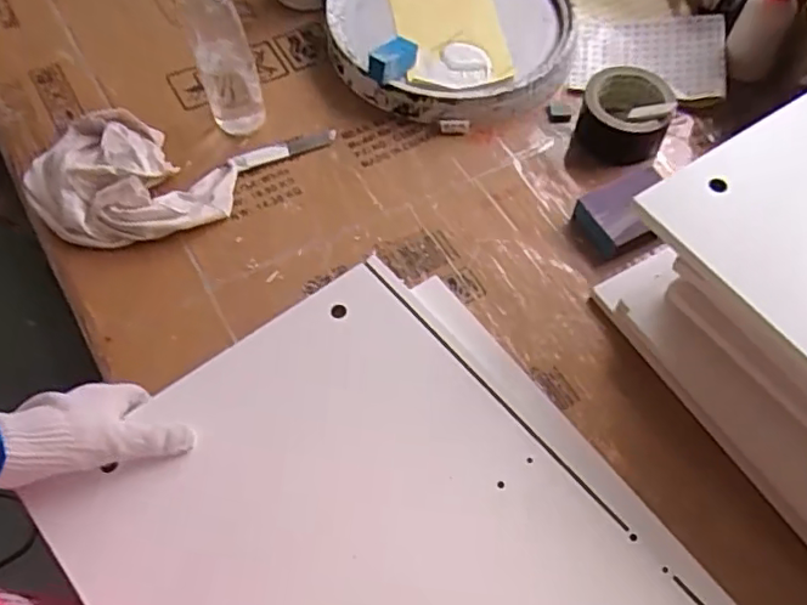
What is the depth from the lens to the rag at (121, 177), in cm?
67.9
